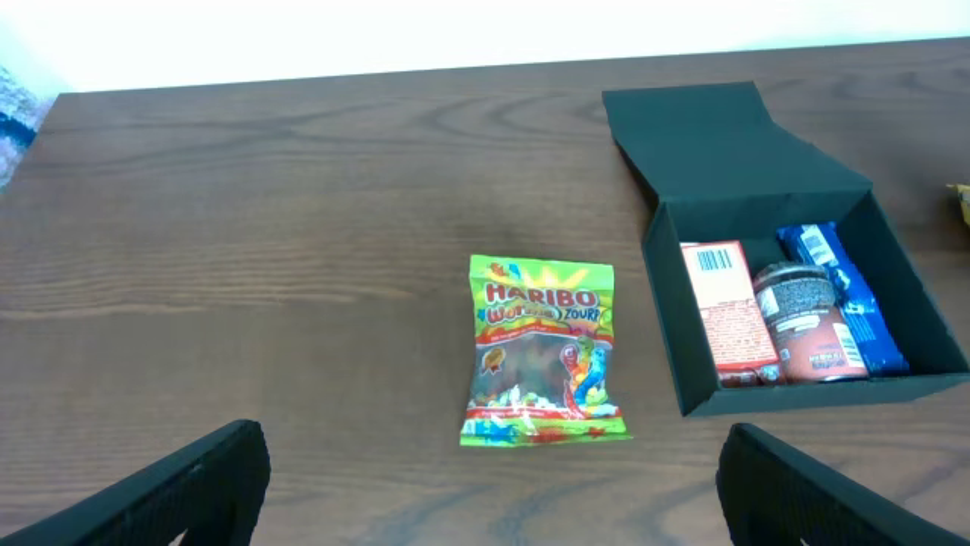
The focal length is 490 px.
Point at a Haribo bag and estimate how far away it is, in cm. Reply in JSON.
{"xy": [540, 402], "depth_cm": 41.4}
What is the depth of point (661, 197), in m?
0.470
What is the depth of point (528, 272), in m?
0.478
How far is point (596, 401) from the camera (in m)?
0.422
